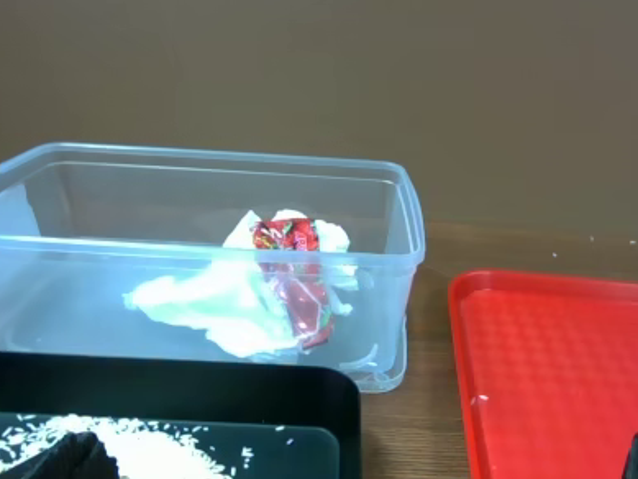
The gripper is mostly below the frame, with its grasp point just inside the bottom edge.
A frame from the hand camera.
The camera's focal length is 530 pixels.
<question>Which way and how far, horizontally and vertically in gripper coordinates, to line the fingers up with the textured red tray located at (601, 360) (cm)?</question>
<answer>right 18 centimetres, down 17 centimetres</answer>
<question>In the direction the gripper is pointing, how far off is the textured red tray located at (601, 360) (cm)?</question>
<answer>roughly 27 centimetres</answer>
